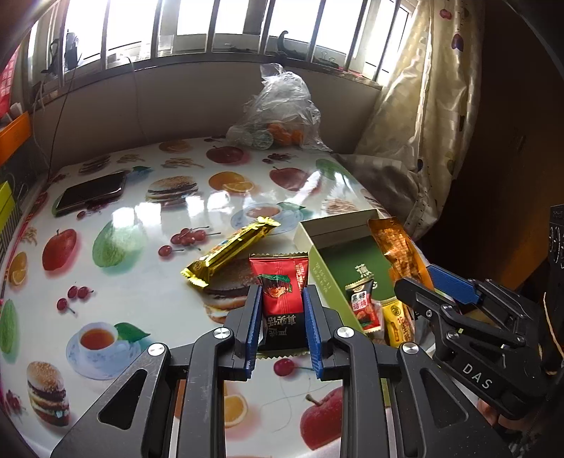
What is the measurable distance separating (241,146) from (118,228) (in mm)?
329

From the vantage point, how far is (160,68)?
343mm

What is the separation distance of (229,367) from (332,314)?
0.053 meters

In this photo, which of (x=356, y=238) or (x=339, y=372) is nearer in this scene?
(x=339, y=372)

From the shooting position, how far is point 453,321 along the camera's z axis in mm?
86

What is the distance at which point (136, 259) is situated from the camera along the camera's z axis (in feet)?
0.761

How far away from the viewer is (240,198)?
1.123 ft

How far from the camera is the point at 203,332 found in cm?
19.5

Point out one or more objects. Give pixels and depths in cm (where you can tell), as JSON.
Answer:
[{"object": "red-and-black sachet", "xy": [280, 299], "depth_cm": 11.8}, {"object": "glossy worktop", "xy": [148, 215], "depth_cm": 28.5}, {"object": "barred window", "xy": [211, 21]}]

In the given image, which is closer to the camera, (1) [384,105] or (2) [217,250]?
(2) [217,250]

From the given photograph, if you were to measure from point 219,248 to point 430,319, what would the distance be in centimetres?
21.8

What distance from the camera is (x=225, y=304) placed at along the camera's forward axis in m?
0.221

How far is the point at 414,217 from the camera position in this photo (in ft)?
1.969

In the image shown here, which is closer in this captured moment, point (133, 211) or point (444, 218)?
point (133, 211)

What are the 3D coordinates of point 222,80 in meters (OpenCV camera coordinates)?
(-0.147, -0.396, 0.430)

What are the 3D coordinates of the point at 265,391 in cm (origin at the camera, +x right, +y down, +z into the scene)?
(-1.4, 14.5, 16.6)

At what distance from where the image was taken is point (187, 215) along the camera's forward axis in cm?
29.8

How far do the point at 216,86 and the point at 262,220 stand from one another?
0.409 metres
